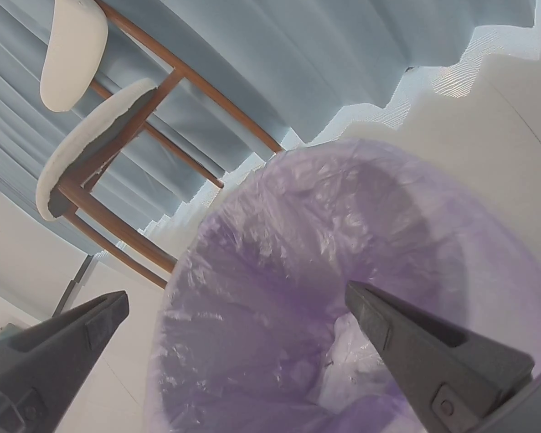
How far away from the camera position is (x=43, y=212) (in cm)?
30.8

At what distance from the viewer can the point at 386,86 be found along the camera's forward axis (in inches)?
17.00

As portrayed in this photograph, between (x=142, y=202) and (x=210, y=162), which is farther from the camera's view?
(x=142, y=202)

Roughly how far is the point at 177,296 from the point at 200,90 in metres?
0.47

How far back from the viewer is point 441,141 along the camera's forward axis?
0.34 m

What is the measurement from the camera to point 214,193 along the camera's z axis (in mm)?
882

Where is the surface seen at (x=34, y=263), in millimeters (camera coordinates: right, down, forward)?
(-2945, 735, 2149)

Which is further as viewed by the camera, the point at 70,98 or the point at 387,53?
the point at 70,98

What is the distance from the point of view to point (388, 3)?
1.080 ft

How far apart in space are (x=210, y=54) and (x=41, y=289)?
3.54 metres

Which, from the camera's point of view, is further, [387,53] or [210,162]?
[210,162]

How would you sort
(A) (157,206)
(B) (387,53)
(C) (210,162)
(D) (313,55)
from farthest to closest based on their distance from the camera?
(A) (157,206), (C) (210,162), (D) (313,55), (B) (387,53)

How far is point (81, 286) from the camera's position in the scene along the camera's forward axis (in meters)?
2.44

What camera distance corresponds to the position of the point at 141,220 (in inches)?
47.48

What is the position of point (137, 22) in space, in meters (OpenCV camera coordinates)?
(-0.295, -0.434, 0.372)

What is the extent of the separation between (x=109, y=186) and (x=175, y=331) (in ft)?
3.61

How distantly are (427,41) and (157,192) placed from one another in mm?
1060

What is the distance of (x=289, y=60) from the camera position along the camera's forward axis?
1.548ft

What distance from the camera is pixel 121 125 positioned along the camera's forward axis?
39.3 cm

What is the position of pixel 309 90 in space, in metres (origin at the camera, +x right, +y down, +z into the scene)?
(0.102, -0.301, 0.524)

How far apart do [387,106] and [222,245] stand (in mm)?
481

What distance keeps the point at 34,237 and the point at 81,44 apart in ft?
10.47

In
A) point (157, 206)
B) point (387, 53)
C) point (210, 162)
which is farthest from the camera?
point (157, 206)
